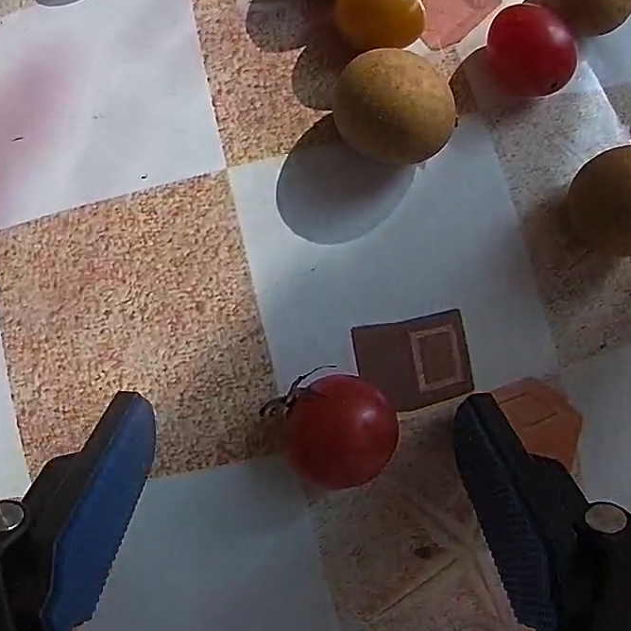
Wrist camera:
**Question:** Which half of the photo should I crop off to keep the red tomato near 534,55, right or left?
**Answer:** left

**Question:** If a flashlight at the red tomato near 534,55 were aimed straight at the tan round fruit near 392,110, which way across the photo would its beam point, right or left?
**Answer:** left

